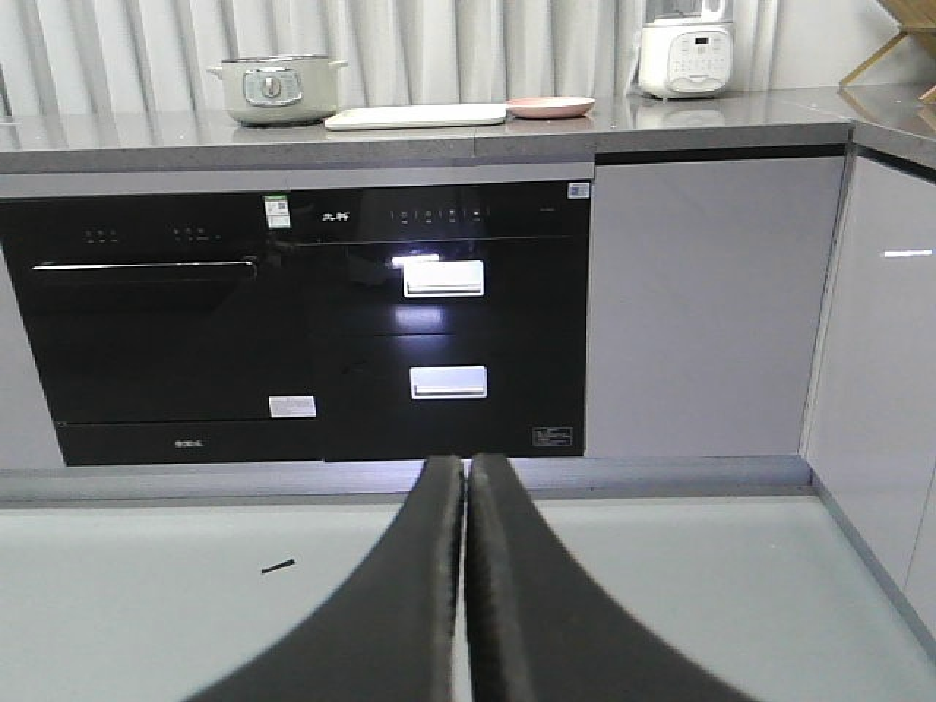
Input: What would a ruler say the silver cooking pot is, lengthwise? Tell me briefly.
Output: I'd say 9.2 in.
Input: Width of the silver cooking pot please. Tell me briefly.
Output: Around 5.3 in, I'd say.
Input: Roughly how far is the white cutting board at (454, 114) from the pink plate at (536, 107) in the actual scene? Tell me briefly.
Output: Roughly 7.1 in in a straight line.
